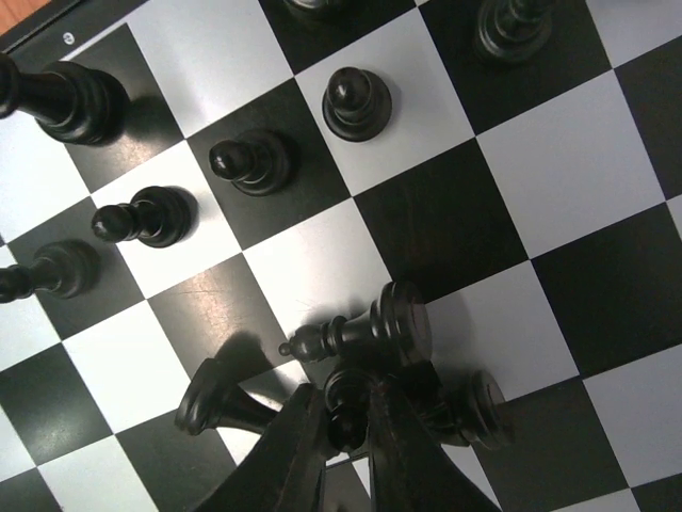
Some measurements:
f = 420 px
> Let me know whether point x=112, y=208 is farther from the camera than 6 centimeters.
Yes
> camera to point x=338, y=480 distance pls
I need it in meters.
About 0.115 meters from the camera.
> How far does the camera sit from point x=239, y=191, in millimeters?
It's about 105 millimeters away.
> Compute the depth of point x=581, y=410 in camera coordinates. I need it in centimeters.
Approximately 10.3 centimeters.
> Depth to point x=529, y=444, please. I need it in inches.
Close to 4.2 inches.
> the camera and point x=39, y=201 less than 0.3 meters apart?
Yes
